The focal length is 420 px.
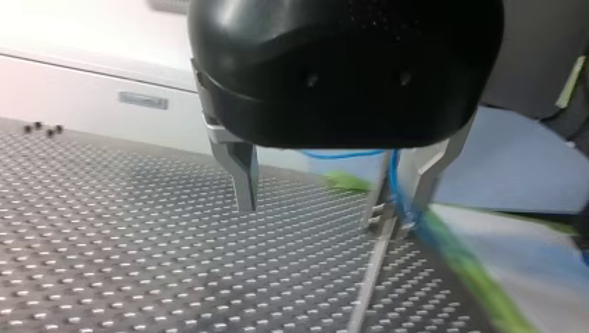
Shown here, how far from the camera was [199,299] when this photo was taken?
0.313 metres

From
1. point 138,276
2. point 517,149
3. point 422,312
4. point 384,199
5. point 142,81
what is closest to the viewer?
point 384,199

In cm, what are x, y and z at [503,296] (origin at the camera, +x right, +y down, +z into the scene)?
(20.6, 11.8, 42.7)

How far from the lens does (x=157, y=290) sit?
312 millimetres

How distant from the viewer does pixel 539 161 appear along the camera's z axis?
3.051 ft

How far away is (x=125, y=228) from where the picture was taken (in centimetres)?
38.8

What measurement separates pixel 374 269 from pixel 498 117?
1.034 metres

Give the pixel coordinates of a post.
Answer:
(375, 255)

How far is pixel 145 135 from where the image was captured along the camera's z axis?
1.096m

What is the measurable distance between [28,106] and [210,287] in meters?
0.968

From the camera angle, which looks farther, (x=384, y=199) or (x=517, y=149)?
(x=517, y=149)

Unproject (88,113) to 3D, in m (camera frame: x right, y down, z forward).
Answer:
(-0.529, -0.168, 1.063)

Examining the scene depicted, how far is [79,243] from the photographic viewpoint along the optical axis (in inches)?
13.71

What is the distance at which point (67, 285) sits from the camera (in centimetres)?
29.5

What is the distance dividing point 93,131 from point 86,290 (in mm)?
893

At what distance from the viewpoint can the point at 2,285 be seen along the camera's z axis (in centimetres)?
27.9

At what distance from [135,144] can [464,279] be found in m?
0.488

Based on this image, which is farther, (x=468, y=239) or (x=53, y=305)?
(x=468, y=239)
